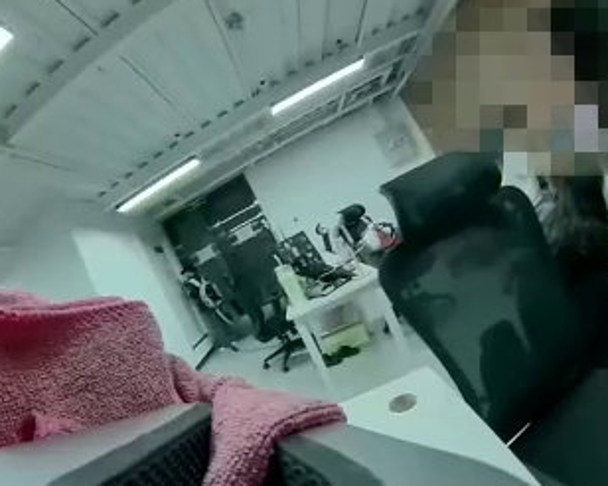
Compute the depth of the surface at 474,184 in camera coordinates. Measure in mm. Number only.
751
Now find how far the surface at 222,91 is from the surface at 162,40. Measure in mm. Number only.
1201
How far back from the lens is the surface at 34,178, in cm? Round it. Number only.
222
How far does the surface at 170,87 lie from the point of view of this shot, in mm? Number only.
2482
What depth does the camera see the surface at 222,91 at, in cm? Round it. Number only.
307
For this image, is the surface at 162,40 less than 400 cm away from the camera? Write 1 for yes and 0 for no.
1
